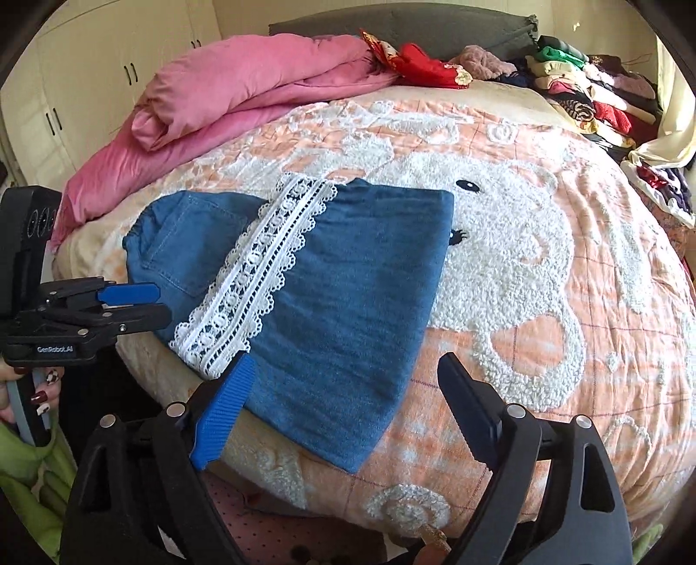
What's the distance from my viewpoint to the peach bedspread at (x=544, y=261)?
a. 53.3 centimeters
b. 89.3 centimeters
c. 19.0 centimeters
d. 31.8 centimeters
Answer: c
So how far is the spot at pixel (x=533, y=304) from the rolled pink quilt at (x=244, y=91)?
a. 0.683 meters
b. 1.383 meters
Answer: a
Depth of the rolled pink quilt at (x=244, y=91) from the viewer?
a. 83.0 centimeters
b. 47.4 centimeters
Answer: b
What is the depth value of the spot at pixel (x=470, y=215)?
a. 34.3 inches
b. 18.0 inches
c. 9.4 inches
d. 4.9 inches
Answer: c
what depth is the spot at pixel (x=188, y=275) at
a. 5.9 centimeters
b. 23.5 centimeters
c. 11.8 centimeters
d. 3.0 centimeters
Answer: b
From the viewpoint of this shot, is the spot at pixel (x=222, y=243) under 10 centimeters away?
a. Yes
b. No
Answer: b
